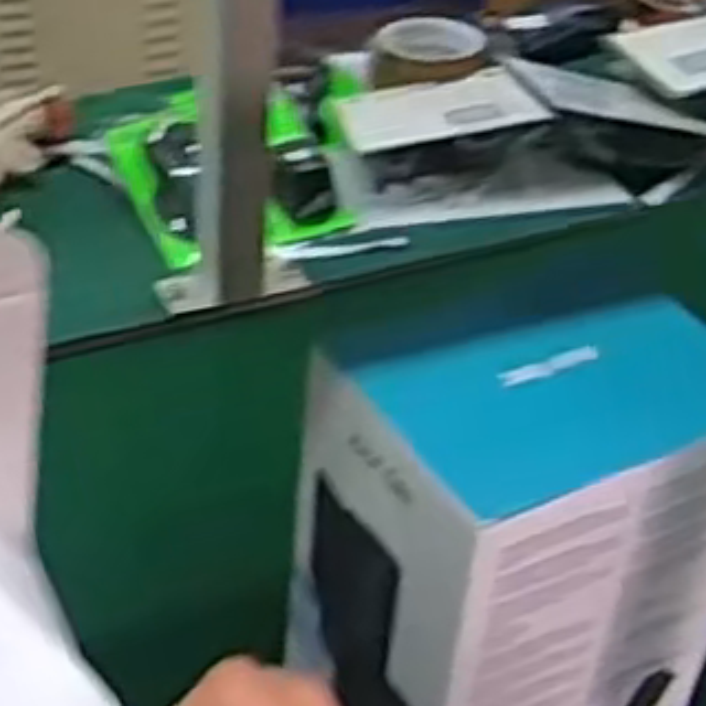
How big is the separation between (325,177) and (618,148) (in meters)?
0.241

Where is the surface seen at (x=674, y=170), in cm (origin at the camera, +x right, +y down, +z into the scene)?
(24.1, -13.6, 110.9)

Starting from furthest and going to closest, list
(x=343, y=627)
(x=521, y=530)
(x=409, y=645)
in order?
(x=343, y=627), (x=409, y=645), (x=521, y=530)

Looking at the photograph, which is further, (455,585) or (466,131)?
(466,131)

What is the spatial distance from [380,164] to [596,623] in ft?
1.958

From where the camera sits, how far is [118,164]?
3.574 feet

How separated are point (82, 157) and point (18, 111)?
61 millimetres

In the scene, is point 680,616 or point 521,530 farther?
point 680,616

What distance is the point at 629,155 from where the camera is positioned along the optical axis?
113.6cm

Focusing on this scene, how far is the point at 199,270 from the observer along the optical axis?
964 mm

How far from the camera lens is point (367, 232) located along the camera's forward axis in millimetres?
1050

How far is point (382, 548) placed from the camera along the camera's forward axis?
0.541 m

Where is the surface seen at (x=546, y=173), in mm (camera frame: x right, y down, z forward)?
(155, -144, 1178)

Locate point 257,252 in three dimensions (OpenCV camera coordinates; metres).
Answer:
(-0.065, -0.067, 0.959)

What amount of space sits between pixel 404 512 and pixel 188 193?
504mm

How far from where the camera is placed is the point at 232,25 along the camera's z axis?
85.7cm

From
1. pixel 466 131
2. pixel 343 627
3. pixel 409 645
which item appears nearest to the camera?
pixel 409 645

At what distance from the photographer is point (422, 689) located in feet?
1.801

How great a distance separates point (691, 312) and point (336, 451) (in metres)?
0.154

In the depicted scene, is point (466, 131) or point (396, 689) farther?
point (466, 131)

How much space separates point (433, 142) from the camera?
110.5 cm

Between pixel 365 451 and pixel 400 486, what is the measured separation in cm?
2.2

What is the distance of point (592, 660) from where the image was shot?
586mm
